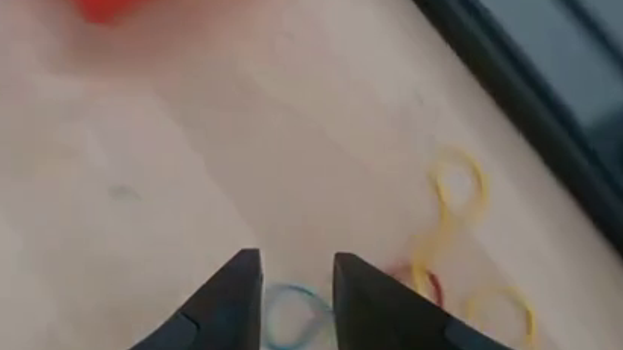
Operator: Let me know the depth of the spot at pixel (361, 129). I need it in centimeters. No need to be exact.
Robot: Around 26 centimeters
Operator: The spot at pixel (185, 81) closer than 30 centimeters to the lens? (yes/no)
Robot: Yes
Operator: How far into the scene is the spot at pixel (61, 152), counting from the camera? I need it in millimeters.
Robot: Around 222 millimeters
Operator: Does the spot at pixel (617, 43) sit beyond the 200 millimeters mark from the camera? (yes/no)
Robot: Yes
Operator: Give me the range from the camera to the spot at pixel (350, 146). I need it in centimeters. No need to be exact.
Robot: Around 26 centimeters
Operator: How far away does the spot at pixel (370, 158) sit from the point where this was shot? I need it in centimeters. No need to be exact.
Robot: Around 26 centimeters
